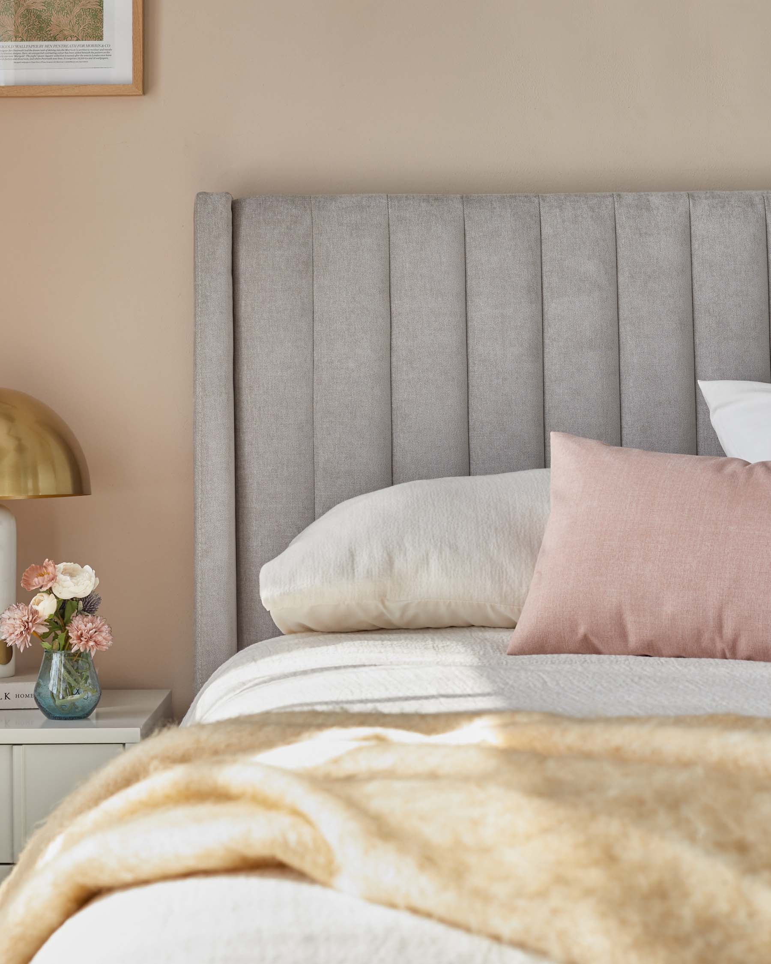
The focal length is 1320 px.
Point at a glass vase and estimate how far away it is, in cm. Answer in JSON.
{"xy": [67, 685], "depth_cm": 210.7}
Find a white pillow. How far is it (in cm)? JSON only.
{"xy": [415, 558], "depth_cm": 192.5}
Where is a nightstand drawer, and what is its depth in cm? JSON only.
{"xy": [50, 780], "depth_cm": 206.9}
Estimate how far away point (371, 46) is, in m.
2.424
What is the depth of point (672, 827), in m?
1.162
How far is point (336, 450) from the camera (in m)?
2.313
